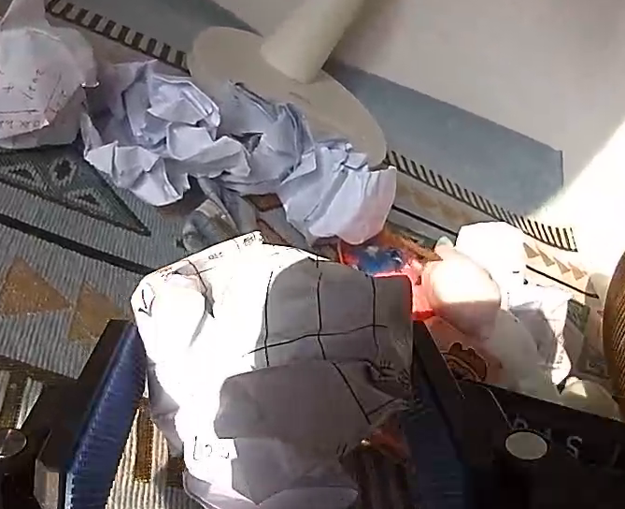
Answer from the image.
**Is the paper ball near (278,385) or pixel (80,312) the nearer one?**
the paper ball near (278,385)

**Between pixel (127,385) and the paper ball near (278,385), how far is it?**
3.0 cm

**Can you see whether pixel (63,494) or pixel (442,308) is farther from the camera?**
pixel (442,308)

